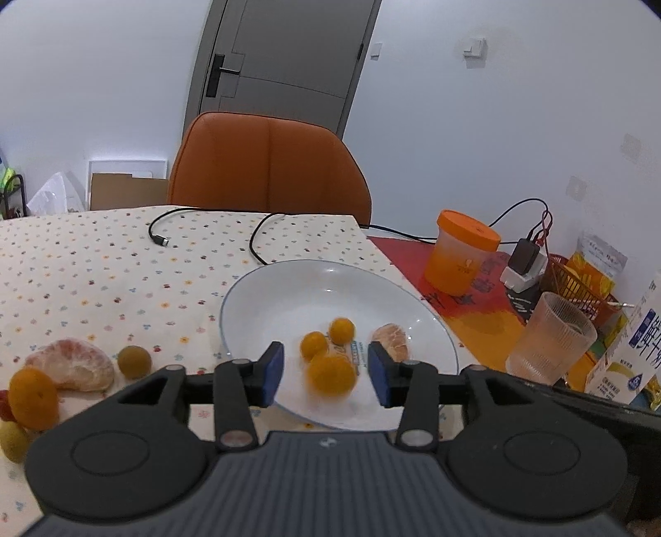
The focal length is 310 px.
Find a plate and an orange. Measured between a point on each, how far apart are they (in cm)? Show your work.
Plate: pixel (283, 300), depth ≈ 29.1 cm
Orange: pixel (331, 374), depth ≈ 18.6 cm
Gap in the image plane ≈ 5.8 cm
Depth gap = 29.1 - 18.6 = 10.5 cm
Total distance = √(gap in the image plane² + depth gap²) = √(5.8² + 10.5²) = 12.0 cm
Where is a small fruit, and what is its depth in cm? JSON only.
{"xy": [134, 360], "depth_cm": 18.2}
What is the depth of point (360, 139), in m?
1.477
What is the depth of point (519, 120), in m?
0.683
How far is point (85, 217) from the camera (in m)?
0.348
